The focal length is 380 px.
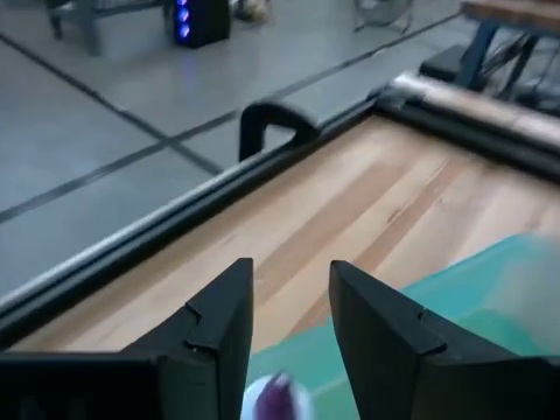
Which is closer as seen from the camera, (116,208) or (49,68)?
(116,208)

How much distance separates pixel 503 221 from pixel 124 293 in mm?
359

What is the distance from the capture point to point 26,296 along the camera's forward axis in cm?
24.9

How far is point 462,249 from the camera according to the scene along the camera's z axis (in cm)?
34.7

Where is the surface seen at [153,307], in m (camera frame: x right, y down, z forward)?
(-0.092, 0.071, 0.271)

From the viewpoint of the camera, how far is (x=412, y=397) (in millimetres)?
64

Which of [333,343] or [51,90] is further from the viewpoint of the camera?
[51,90]

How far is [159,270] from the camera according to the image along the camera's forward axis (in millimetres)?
298

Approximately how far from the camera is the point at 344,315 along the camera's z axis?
9.3 centimetres

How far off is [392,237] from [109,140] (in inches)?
80.51

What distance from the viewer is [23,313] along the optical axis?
0.24 m

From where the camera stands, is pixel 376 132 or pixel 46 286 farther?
pixel 376 132

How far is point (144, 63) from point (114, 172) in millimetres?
1521

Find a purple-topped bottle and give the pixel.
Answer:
(273, 399)

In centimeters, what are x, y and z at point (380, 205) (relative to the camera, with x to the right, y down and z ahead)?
(10.1, -0.4, 38.6)

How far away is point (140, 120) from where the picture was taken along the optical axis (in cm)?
225.2

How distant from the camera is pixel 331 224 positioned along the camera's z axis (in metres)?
0.36
